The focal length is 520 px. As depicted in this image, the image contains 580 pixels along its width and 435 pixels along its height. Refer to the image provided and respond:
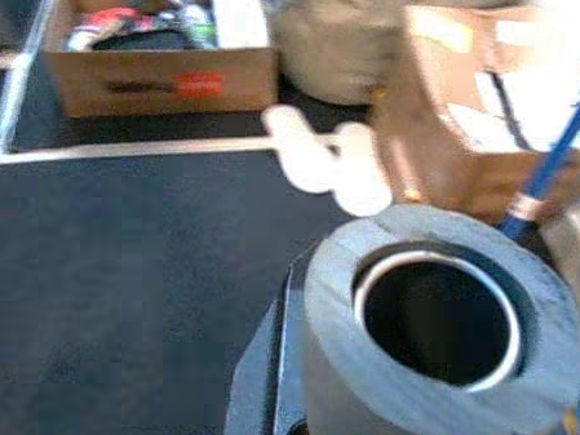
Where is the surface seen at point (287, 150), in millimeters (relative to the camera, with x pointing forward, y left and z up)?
(1162, 4, 153)

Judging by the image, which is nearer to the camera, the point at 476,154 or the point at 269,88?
the point at 476,154

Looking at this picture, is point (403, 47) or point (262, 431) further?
point (403, 47)

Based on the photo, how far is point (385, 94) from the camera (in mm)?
1088

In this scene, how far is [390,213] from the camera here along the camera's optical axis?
0.236 feet

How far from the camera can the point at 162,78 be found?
3.690ft

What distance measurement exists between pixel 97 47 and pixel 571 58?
1004 millimetres

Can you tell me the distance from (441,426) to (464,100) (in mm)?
887

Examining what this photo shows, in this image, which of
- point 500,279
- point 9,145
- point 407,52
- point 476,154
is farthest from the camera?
point 9,145

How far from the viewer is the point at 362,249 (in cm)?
6.7

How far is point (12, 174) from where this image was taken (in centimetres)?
111.9

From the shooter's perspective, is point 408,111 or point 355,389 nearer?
point 355,389

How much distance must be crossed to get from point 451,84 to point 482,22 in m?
0.181

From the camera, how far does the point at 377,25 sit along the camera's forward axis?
3.333ft

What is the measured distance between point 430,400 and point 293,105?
1.211 meters

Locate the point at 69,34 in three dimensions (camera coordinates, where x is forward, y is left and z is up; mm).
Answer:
(1214, 509, 426)

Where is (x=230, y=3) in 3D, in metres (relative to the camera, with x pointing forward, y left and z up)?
(1.218, 0.140, 0.511)

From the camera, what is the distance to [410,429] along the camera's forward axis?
2.63 inches

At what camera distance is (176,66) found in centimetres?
109.8

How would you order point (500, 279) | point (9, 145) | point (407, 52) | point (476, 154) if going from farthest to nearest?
point (9, 145) → point (407, 52) → point (476, 154) → point (500, 279)

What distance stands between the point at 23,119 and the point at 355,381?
51.92 inches

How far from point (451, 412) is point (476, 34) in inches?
39.91

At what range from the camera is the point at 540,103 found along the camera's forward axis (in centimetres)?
89.1
